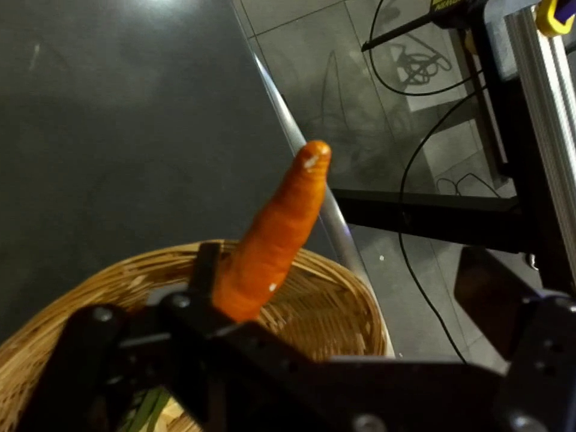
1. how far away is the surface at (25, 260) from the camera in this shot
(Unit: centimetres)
22.2
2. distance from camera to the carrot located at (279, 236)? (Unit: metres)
0.176
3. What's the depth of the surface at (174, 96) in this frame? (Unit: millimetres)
249
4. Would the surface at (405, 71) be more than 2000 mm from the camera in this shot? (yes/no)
No
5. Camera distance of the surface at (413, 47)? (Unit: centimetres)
142.1
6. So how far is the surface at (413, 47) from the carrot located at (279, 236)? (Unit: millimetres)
1415
